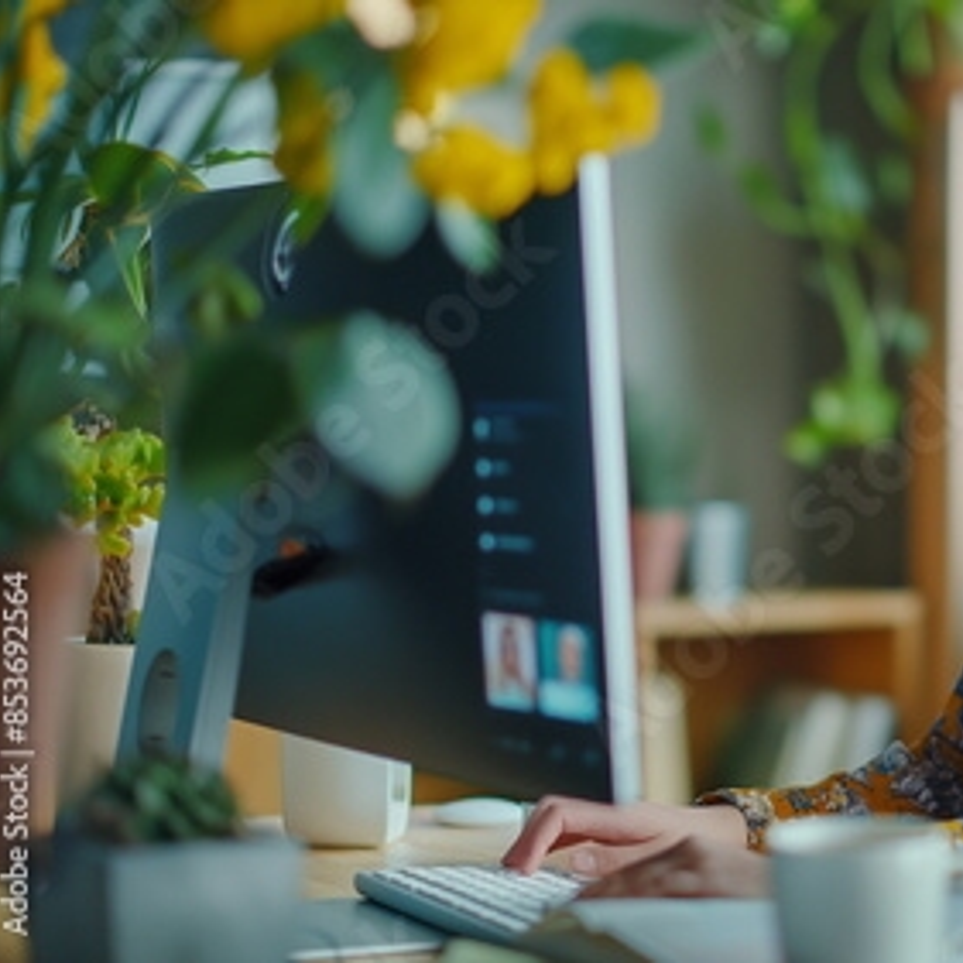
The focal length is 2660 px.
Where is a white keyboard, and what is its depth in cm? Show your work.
Position in the image: (471, 896)
Endpoints: (358, 889), (570, 899)
Span in pixels = √((570 − 358)² + (899 − 889)²) = 212 px
Physical span ≈ 13.2 cm
Distance from the camera = focal length × physical span ÷ span in pixels = 2660 × 13.2 ÷ 212 = 165.6 cm
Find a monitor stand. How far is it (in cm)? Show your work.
Position in the image: (193, 628)
Endpoints: (169, 752), (217, 502)
Span in pixels = √((217 − 169)² + (752 − 502)²) = 255 px
Physical span ≈ 15.1 cm
Distance from the camera = focal length × physical span ÷ span in pixels = 2660 × 15.1 ÷ 255 = 157.5 cm
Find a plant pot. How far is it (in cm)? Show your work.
Position in the image: (90, 714)
Endpoints: (73, 800), (104, 645)
Span in pixels = √((104 − 73)² + (800 − 645)²) = 158 px
Physical span ≈ 10.4 cm
Distance from the camera = focal length × physical span ÷ span in pixels = 2660 × 10.4 ÷ 158 = 175.1 cm
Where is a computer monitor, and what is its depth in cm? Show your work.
Position in the image: (430, 570)
Endpoints: (368, 748), (594, 159)
Span in pixels = √((594 − 368)² + (748 − 159)²) = 631 px
Physical span ≈ 34.9 cm
Distance from the camera = focal length × physical span ÷ span in pixels = 2660 × 34.9 ÷ 631 = 147.1 cm
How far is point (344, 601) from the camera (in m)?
1.564
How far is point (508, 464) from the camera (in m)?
1.431
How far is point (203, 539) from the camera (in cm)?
157.9
